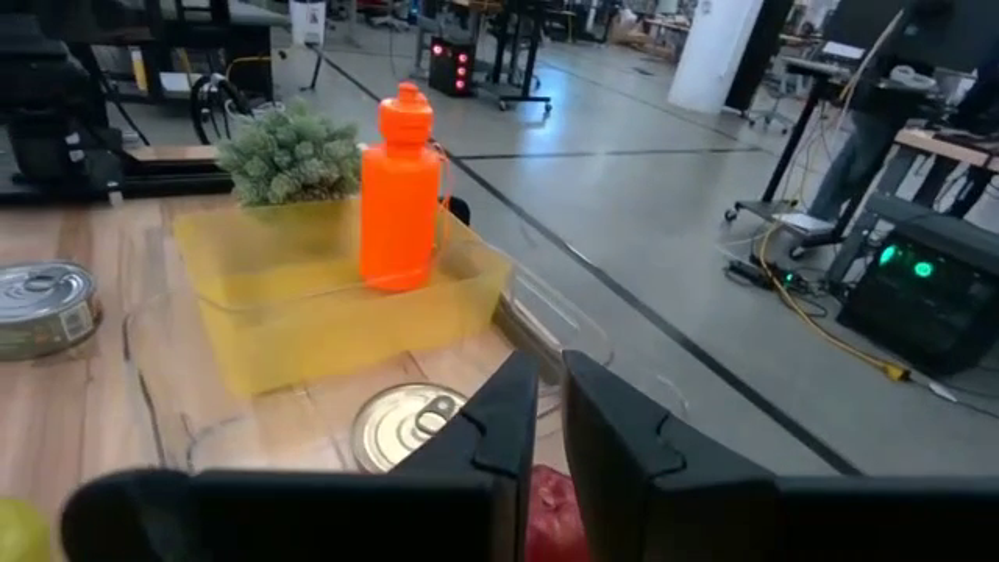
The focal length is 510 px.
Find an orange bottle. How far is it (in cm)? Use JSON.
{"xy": [400, 163], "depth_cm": 45.3}
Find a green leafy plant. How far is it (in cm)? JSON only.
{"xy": [289, 158], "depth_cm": 49.0}
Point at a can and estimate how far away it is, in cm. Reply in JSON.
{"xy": [50, 309], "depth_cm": 36.9}
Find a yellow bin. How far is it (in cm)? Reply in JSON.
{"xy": [303, 327], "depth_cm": 36.5}
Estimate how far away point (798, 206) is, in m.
3.32
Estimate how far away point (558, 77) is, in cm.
621.6
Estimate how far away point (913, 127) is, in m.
2.48
